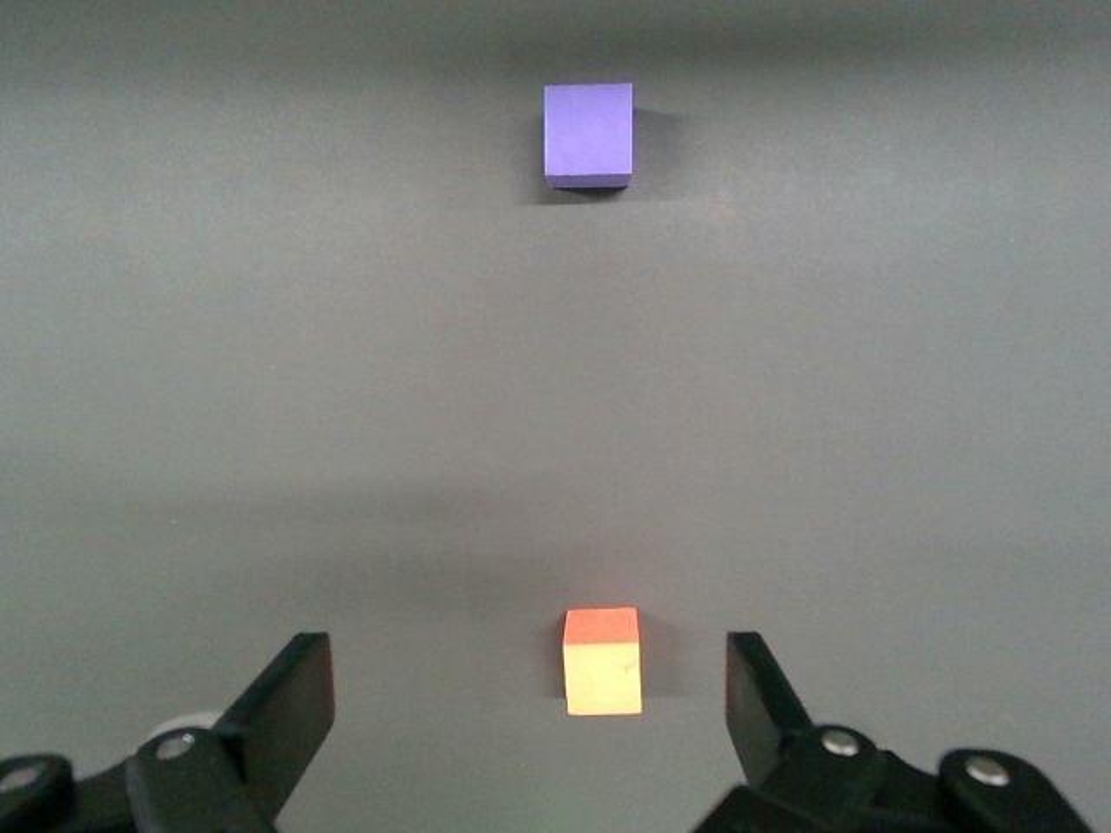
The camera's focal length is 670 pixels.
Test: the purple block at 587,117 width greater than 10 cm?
no
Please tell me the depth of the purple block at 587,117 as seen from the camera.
461 mm
